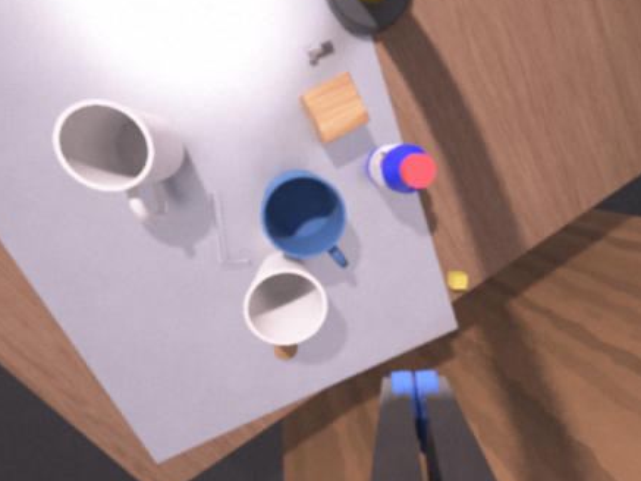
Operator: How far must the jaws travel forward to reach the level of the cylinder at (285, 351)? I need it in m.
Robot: 0.270 meters
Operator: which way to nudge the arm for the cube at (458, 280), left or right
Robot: Right
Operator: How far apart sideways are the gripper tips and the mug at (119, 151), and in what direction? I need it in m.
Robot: Left 0.259 meters
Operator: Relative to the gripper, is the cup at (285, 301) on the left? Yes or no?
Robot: Yes
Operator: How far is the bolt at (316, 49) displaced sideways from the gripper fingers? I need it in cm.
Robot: Left 6.4 centimeters
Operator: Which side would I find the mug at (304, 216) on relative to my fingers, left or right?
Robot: Left
